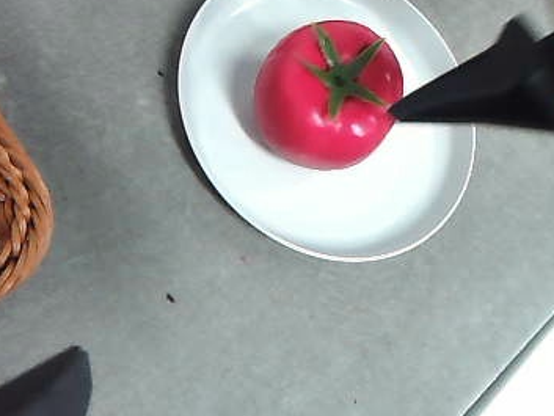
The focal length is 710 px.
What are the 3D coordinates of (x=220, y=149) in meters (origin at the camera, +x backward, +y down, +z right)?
(-0.392, -0.032, -0.030)

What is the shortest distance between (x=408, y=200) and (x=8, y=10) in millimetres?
240

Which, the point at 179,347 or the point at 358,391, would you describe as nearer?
the point at 179,347

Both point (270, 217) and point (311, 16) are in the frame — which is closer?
point (270, 217)

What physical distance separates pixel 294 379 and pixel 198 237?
0.294 ft

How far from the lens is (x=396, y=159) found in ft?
1.412

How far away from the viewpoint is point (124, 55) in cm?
39.3

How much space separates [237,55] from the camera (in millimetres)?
411

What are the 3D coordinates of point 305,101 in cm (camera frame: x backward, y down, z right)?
(-35.6, -5.4, 1.4)

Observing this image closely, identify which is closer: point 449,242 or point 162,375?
point 162,375

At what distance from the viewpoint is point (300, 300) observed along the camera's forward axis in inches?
15.36

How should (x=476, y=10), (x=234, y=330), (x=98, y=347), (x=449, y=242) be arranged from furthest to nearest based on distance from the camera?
1. (x=476, y=10)
2. (x=449, y=242)
3. (x=234, y=330)
4. (x=98, y=347)

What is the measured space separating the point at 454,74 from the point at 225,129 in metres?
0.150

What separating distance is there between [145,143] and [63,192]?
48mm

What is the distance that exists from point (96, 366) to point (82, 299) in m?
0.033

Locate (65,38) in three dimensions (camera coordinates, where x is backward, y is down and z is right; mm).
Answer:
(-384, -88, -109)

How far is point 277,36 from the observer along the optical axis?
424 mm

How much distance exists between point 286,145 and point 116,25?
0.376 ft

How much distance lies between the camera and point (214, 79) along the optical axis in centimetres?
40.1

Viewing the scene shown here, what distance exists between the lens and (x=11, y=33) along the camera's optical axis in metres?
0.375

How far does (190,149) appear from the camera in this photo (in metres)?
0.392

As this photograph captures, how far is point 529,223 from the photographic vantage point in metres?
0.456

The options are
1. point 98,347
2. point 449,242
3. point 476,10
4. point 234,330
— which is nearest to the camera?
point 98,347
